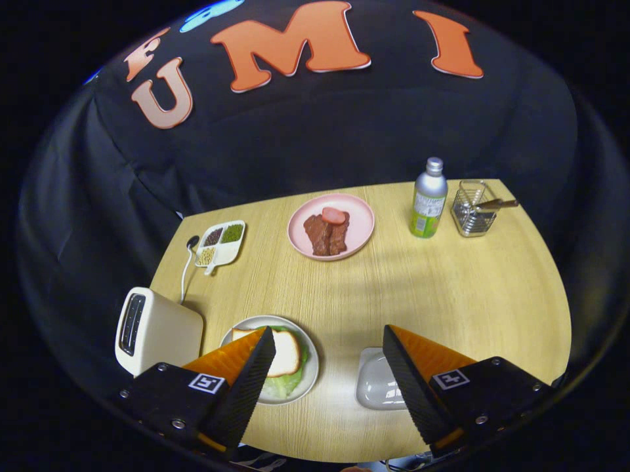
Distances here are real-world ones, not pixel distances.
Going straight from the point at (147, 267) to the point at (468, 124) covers 1480mm.
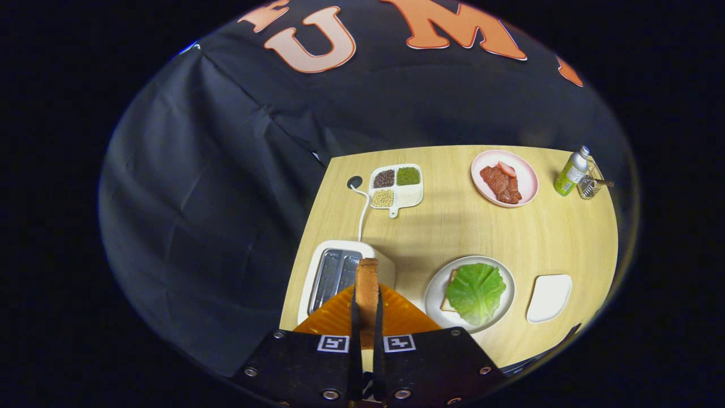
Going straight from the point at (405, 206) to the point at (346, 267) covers 265mm.
